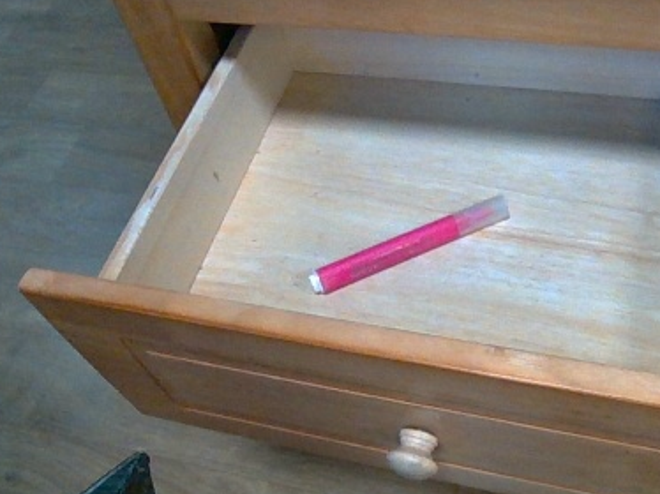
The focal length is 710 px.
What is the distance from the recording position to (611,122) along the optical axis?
17.89 inches

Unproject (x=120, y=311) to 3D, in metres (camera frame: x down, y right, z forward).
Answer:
(0.028, -0.090, 0.306)

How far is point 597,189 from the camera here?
1.398 feet

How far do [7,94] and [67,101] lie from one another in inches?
4.13

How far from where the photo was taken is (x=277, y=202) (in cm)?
46.2

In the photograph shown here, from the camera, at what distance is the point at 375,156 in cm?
47.1

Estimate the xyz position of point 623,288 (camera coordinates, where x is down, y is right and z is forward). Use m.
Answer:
(0.023, 0.164, 0.382)

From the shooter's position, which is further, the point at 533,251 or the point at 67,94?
the point at 67,94

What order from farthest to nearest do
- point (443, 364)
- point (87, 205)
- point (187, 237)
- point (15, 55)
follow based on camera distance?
point (15, 55)
point (87, 205)
point (187, 237)
point (443, 364)

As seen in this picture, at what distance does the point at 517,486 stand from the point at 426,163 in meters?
0.215

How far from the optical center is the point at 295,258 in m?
0.433

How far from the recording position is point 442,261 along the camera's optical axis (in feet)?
1.360

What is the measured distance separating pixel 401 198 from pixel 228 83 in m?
0.126

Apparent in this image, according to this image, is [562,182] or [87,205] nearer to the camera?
[562,182]

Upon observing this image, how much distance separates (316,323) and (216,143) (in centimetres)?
19.2

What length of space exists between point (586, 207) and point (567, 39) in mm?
110

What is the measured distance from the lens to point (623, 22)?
335 mm

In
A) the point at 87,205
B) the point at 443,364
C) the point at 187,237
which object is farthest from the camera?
the point at 87,205

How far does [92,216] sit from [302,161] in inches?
20.47

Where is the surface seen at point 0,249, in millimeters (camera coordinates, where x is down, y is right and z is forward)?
(5, -411, 904)

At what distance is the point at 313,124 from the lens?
497 mm

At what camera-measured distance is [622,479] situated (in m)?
0.294
